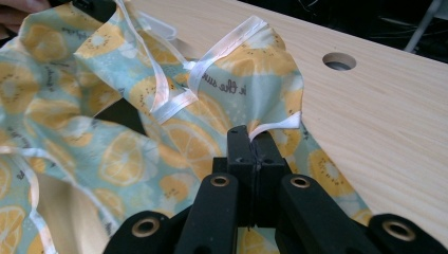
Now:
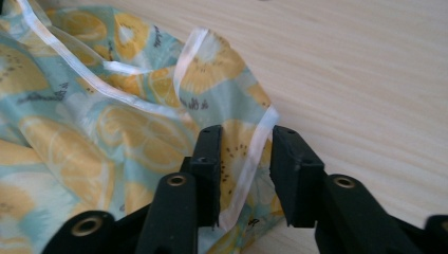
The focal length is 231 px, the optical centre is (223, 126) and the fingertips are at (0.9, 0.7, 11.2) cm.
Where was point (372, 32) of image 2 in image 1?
[435, 108]
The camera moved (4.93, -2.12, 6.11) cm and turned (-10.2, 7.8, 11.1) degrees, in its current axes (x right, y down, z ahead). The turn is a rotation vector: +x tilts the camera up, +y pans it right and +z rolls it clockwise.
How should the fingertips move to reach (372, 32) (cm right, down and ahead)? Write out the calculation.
Same point in image 1: (435, 108)
Lens distortion: small
With the camera's turn undone = (435, 108) rotated by (10.2, -7.8, -11.1) degrees = (380, 34)
Disparity in x = 380 − 372 = 8 px, too small to triangulate
Depth by eye ≈ 23.6 cm
Right of the camera ≈ 15.4 cm
Down from the camera ≈ -9.8 cm
Offset = (right, down, depth) − fingertips = (15.4, -9.8, 23.6) − (0.9, 0.7, 11.2) = (14.5, -10.5, 12.4) cm
Is that point where the fingertips would close? no
